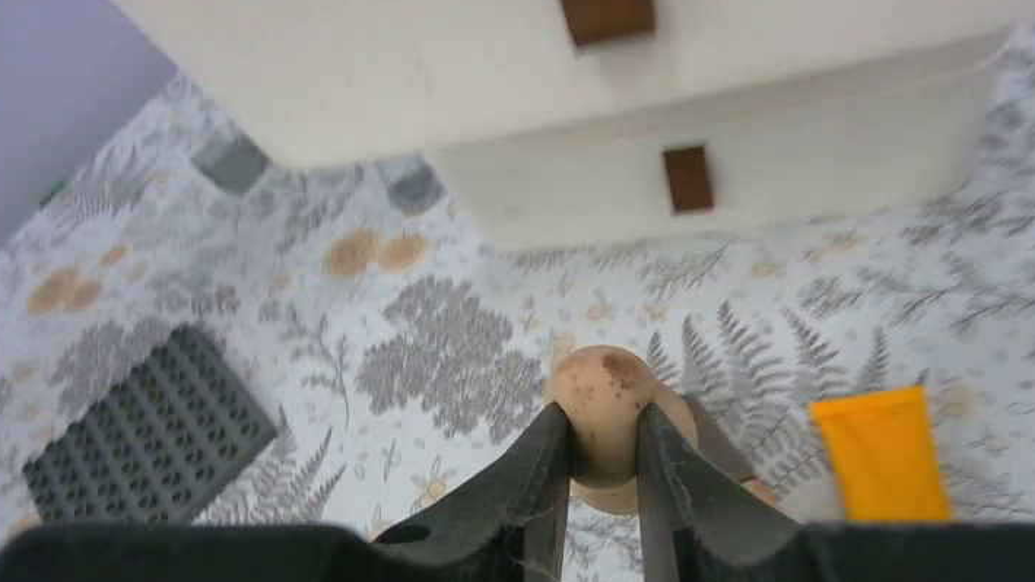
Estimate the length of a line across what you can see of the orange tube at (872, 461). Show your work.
True size ≈ 3.7 cm
Edges: (836, 470), (932, 449)
Size in pixels = √((932 − 836)² + (470 − 449)²) = 98 px
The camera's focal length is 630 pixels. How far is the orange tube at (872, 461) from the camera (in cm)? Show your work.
Distance from the camera = focal length × true size / size in pixels = 630 × 3.7 / 98 = 23.8 cm
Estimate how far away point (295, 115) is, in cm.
18.9
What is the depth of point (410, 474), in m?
0.317
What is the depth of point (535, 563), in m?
0.083
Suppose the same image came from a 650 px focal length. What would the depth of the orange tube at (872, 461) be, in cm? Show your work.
Distance from the camera = focal length × true size / size in pixels = 650 × 3.7 / 98 = 24.5 cm
